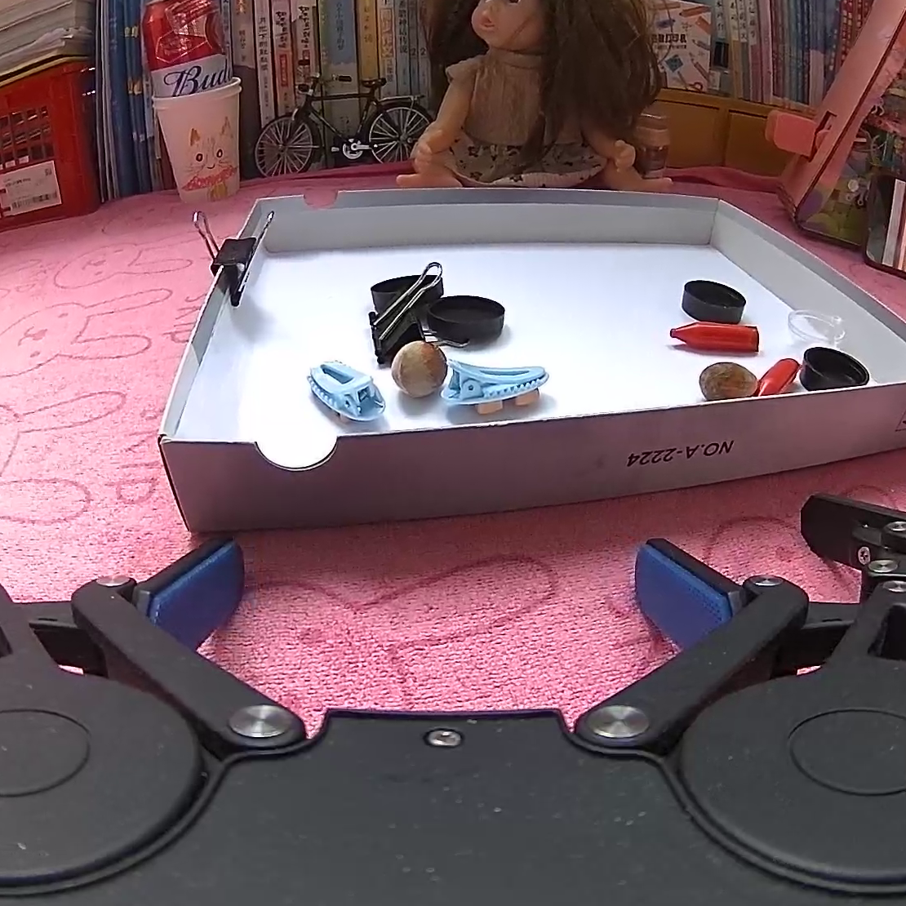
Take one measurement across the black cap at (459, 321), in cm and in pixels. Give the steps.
Physical span ≈ 3.3 cm
Edges: (425, 321), (504, 321)
Apparent span = 504 − 425 = 79 px
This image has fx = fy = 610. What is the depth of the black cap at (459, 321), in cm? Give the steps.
Distance from the camera = focal length × physical span ÷ apparent span = 610 × 3.3 ÷ 79 = 25.5 cm
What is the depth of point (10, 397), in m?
0.221
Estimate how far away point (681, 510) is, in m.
0.176
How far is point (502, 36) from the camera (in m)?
0.415
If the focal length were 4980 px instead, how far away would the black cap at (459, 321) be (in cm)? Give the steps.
Distance from the camera = focal length × physical span ÷ apparent span = 4980 × 3.3 ÷ 79 = 208.0 cm
